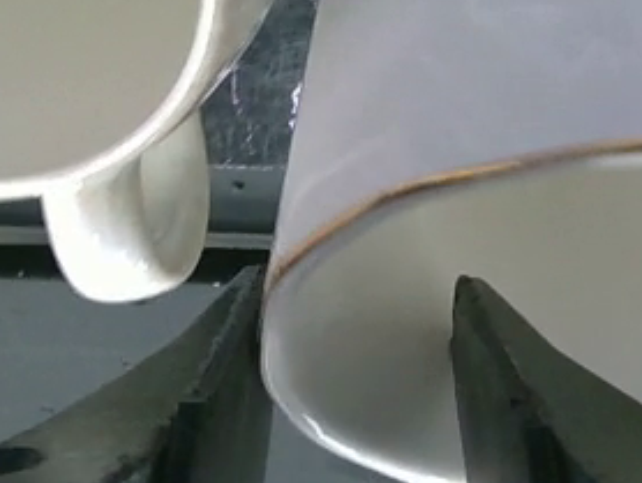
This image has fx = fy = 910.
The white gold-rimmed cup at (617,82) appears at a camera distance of 11 cm.
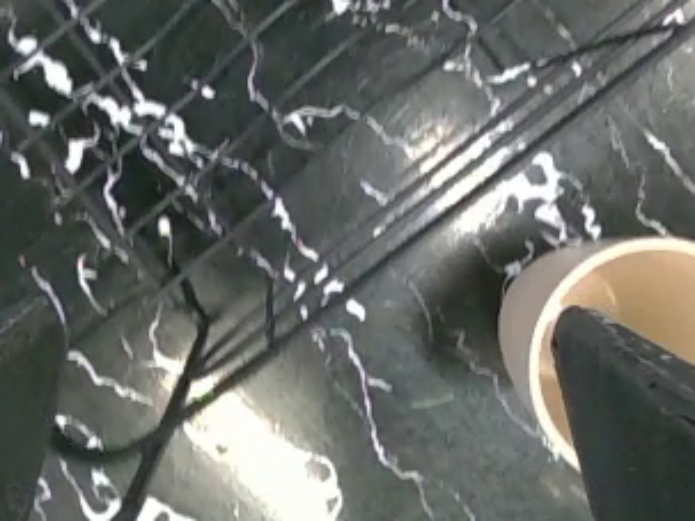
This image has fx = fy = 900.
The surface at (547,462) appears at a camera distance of 39 cm.
